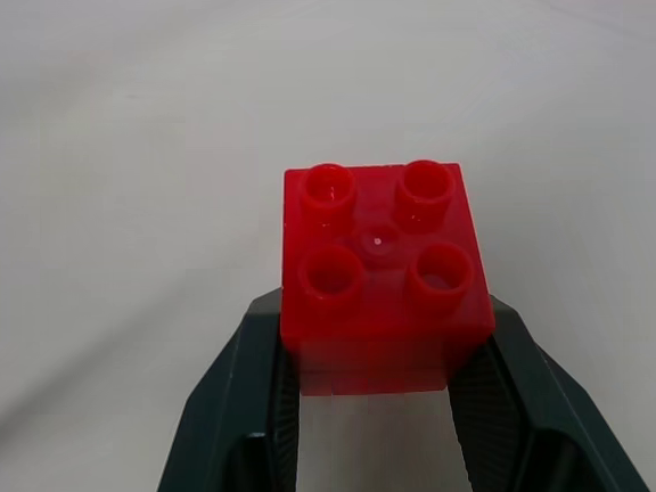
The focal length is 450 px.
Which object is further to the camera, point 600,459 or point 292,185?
point 292,185

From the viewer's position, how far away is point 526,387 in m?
0.06

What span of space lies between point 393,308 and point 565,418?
27 millimetres

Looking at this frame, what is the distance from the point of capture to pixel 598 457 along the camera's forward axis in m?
0.06

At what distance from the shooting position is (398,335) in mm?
66

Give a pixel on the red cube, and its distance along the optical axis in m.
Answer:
(383, 267), 0.072 m

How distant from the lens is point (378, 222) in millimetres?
76

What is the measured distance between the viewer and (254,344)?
6.8 cm

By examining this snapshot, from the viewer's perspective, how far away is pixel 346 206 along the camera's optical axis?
72mm

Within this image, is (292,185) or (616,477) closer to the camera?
(616,477)

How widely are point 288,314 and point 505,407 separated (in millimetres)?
33

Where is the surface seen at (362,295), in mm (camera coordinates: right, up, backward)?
(5, -8, -68)

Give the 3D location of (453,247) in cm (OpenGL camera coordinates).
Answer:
(1.9, 0.0, -6.8)

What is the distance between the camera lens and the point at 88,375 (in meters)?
0.10

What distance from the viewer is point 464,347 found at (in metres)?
0.07

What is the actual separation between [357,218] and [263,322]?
0.02 m
